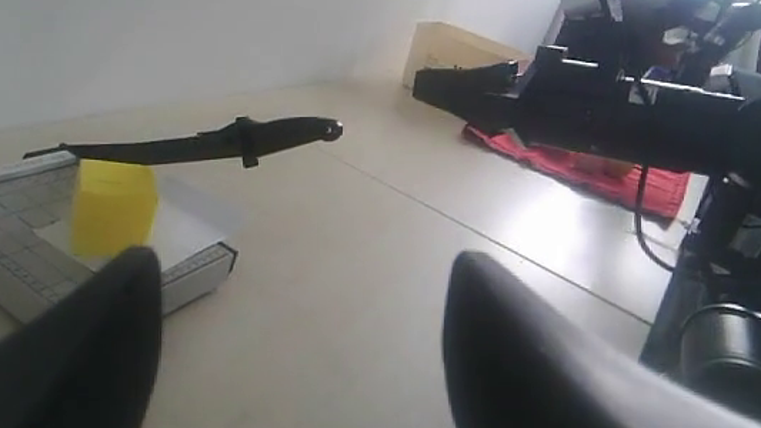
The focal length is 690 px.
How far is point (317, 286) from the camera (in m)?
0.688
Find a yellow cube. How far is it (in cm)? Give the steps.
Location: (114, 201)
Opposite edges: (73, 207), (154, 211)
Apparent size = sqrt((154 - 73)**2 + (211 - 207)**2) = 81 px
Actual size ~ 6.4 cm
Depth = focal length * actual size / apparent size = 690 * 6.4 / 81 = 54.5 cm
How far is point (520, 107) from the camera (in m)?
0.469
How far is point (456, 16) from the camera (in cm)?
183.0
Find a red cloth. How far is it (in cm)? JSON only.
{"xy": [664, 194], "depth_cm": 125.6}
